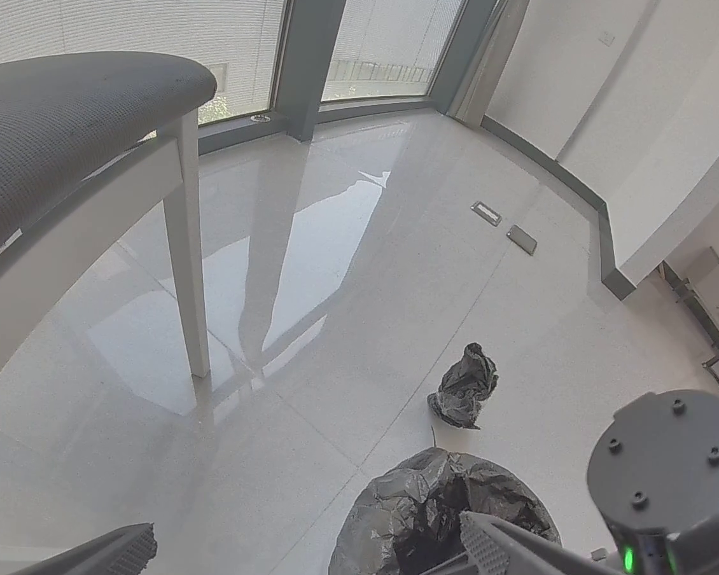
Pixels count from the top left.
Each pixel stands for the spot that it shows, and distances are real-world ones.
How far does the spot at pixel 509,135 sit from the spot at pixel 139,449?

279.5 cm

How far does the spot at pixel 55,140 sit from the spot at pixel 536,280?

122.9 cm

How far does the spot at pixel 331,434 sit from the spot at pixel 354,479?

8.1 cm

